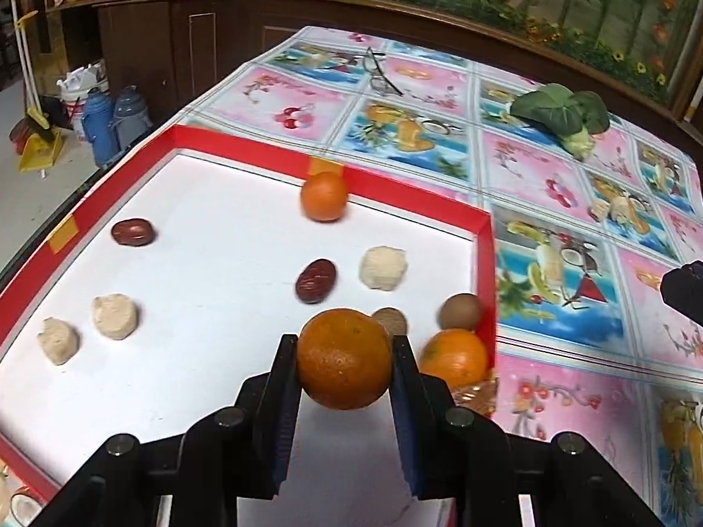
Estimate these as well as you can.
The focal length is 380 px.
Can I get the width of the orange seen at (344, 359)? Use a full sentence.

Measured across, the orange seen at (344, 359) comes to 2.7 centimeters.

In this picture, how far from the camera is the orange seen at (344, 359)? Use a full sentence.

From the lens, the orange seen at (344, 359) is about 9.8 centimeters away.

